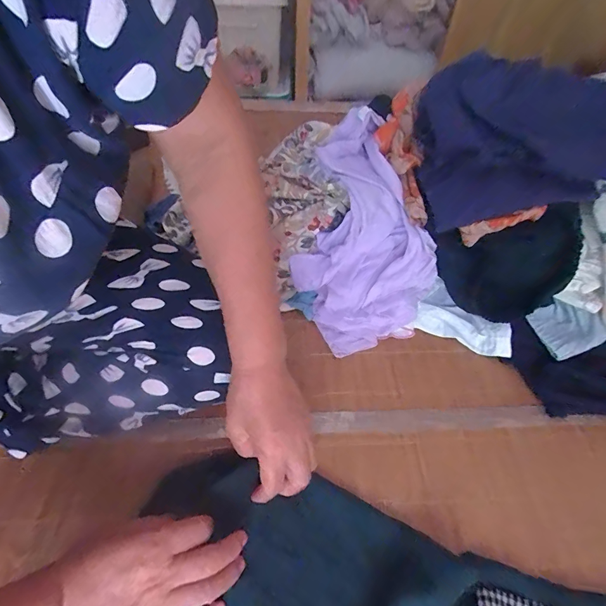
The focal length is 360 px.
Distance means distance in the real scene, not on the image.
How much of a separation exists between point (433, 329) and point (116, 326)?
41.2 cm

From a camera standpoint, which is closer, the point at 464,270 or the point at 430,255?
the point at 430,255

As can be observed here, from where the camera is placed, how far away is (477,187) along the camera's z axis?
22.75 inches

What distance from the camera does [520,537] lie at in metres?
0.369

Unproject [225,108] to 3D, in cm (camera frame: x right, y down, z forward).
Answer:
(-6.3, -15.7, 29.0)

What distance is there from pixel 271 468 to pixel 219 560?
82mm

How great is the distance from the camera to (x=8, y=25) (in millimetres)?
167

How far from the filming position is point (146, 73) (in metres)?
0.200

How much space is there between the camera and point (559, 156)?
0.577 m

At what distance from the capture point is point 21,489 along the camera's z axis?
37.1 cm

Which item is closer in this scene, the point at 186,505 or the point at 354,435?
the point at 186,505

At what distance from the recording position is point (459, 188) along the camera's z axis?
2.036 ft

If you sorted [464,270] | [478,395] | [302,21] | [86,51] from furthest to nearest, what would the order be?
[302,21]
[464,270]
[478,395]
[86,51]

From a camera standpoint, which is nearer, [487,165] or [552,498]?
[552,498]

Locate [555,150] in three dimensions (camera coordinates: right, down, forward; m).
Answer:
(0.398, -0.240, 0.566)

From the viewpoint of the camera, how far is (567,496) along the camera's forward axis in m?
0.402

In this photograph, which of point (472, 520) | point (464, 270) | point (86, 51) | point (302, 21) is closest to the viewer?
point (86, 51)

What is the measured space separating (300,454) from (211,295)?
0.608ft

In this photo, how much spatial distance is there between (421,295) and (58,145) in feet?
1.562

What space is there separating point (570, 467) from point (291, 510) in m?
0.328

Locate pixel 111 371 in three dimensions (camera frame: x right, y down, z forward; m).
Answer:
(-0.192, 0.069, 0.361)

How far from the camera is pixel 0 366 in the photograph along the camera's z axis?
0.385 m

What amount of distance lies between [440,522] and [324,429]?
0.149 m
